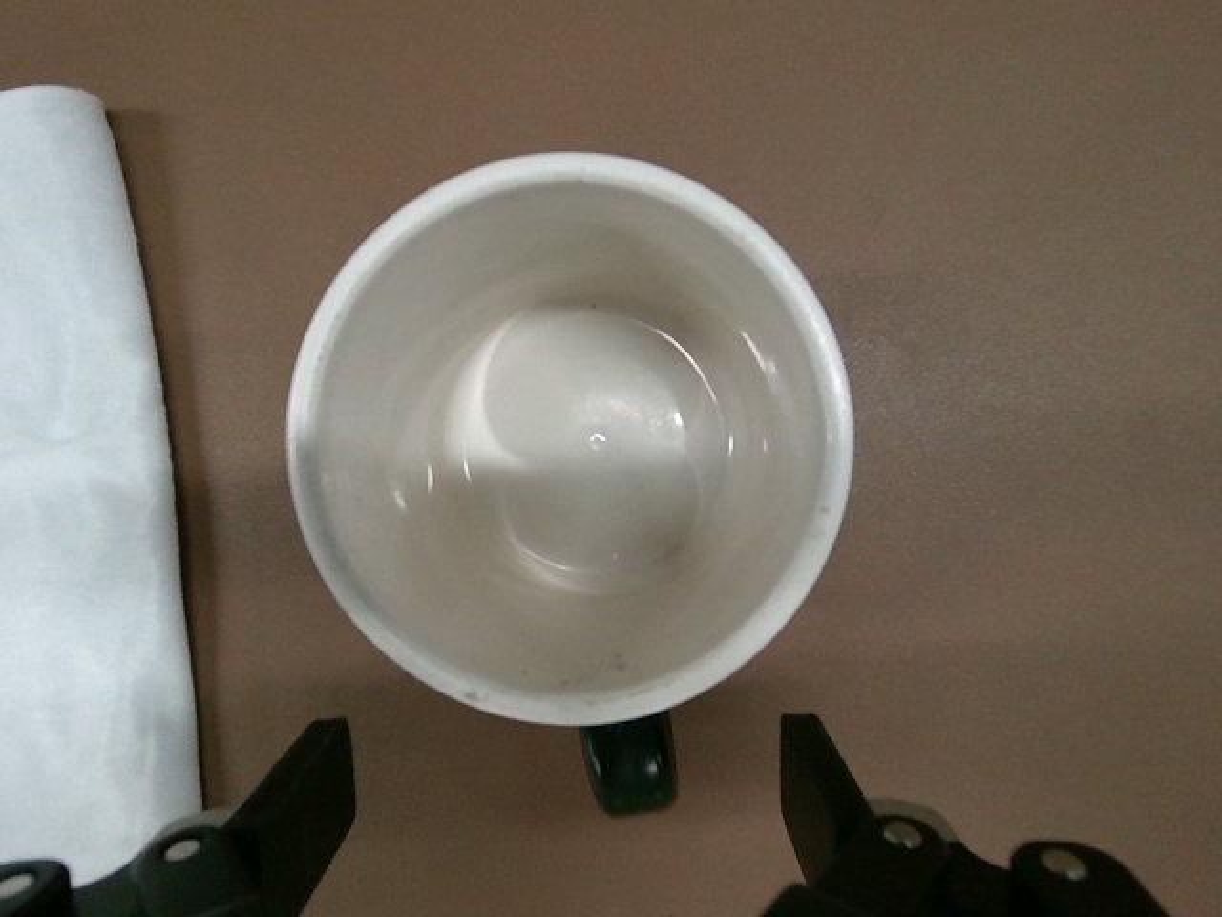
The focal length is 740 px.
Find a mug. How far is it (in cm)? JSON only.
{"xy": [569, 411], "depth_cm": 20.5}
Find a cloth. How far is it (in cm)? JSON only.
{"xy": [100, 763], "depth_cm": 20.7}
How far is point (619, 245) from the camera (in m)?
0.152
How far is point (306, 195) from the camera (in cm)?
21.2
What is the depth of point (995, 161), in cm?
19.8
